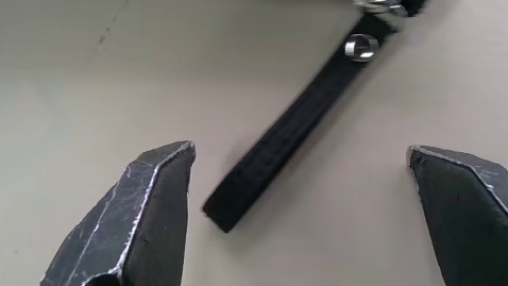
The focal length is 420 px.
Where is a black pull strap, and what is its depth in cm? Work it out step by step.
Pixel: (259, 166)
Edges: (213, 221), (383, 22)
Apparent size = sqrt((383 - 213)^2 + (221 - 22)^2) = 262 px
Physical size: about 7.4 cm
Depth = focal length * physical size / apparent size = 420 * 7.4 / 262 = 11.9 cm
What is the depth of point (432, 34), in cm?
11.9
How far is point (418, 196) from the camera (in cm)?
10.7
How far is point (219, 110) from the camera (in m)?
0.126
